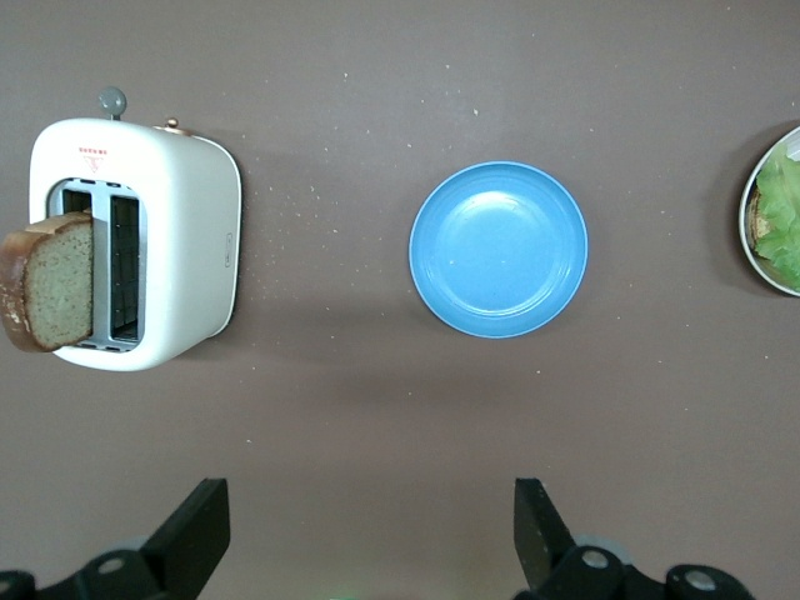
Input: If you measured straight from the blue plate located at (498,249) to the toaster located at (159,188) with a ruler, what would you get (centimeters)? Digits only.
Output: 35.1
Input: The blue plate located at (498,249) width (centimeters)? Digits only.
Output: 19.8
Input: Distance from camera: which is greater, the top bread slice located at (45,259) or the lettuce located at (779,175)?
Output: lettuce
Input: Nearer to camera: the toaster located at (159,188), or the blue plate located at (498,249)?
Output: toaster
